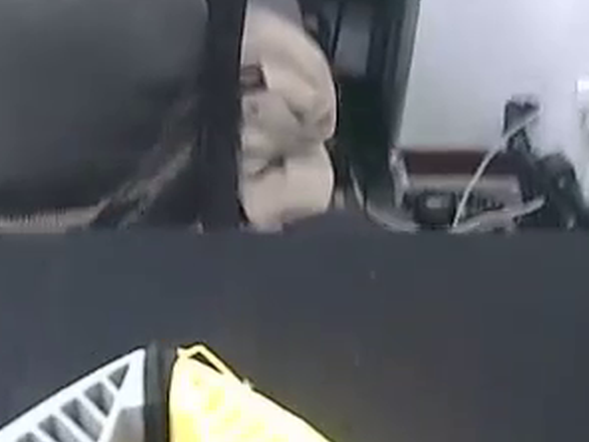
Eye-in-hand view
Using depth, how far is the surface at (x=406, y=285) from the surface at (x=82, y=20)? No need to be exact. ~44 cm
Using depth, how far is the surface at (x=36, y=333) from the surface at (x=162, y=269)? No need to be exact. ~9 cm
Using depth, how far is the surface at (x=96, y=14) from the surface at (x=261, y=114)? No need to be exact. ~26 cm
How far is the surface at (x=96, y=14) from me, looking through this camera? No need to be exact. The surface at (x=96, y=14) sits about 82 cm away.
Distance from camera to the surface at (x=530, y=46) minus distance to the surface at (x=82, y=20): what is it? No need to be exact. About 103 cm.
From where this photo was taken, how far away is the surface at (x=162, y=269)? No need to be exact. The surface at (x=162, y=269) sits about 54 cm away.
